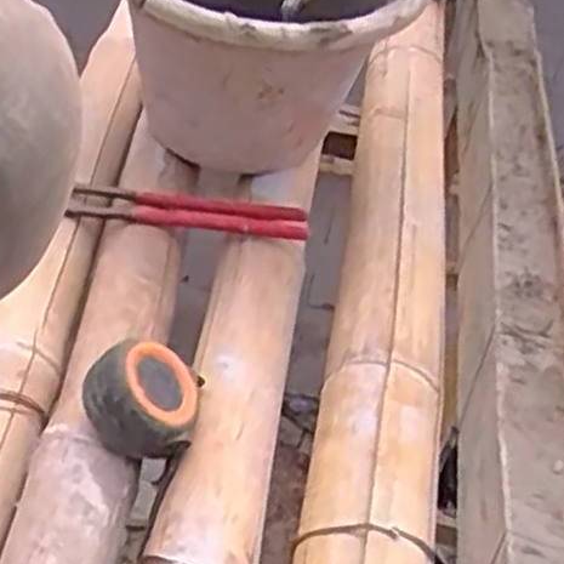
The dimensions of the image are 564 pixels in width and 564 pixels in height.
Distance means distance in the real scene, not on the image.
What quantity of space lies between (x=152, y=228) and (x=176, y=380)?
7.00 inches

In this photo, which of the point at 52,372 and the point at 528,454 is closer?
the point at 52,372

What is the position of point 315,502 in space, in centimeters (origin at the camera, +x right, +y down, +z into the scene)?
(2.0, 13.1, 57.6)

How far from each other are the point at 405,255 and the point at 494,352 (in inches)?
35.98

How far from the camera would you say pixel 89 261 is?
71.3 centimetres

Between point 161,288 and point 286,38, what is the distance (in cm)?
19.6

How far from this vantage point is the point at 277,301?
68.6cm

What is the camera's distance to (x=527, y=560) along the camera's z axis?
1.325 m

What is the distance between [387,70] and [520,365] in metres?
0.740

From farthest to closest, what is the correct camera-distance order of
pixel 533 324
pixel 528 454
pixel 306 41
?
pixel 533 324 > pixel 528 454 > pixel 306 41

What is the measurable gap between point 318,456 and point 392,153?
0.333m

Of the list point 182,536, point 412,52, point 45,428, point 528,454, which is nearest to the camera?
point 182,536

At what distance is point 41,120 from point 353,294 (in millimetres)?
461

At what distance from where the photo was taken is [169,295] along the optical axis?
2.295ft

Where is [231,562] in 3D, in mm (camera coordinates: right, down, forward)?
(-28, 155, 535)

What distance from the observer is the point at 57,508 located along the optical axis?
0.537 metres

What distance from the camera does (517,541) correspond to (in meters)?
1.326

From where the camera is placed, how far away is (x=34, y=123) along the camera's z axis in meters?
0.280

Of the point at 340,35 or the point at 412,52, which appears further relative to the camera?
the point at 412,52

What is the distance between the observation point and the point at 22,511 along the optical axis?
539mm

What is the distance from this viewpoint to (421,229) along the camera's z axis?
780mm

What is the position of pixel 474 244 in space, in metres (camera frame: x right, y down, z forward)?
(0.363, -0.072, 1.879)

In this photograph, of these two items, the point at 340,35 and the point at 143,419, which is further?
the point at 340,35
